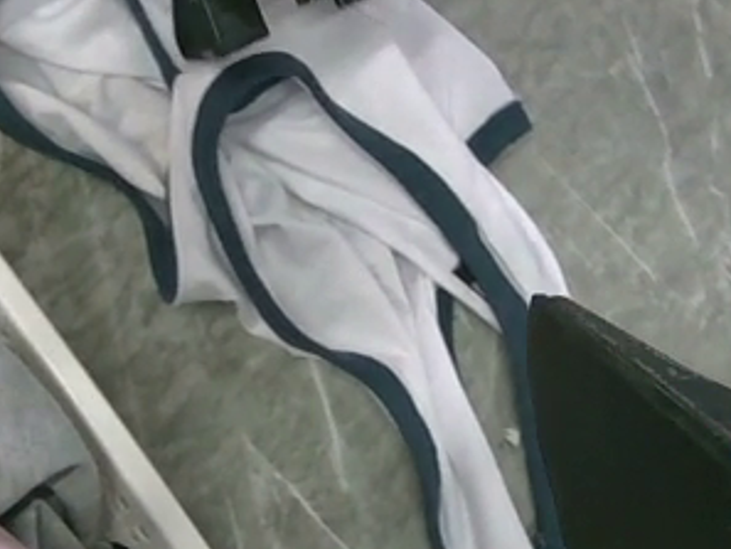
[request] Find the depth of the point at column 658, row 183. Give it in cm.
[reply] About 51.3 centimeters.
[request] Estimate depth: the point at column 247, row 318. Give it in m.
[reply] About 0.412 meters.
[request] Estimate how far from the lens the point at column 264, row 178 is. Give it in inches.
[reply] About 16.2 inches.
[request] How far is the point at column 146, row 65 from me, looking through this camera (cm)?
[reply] About 41.6 centimeters.
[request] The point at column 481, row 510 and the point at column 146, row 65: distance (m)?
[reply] About 0.238 meters.
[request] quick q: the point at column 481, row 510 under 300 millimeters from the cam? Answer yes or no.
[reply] No.
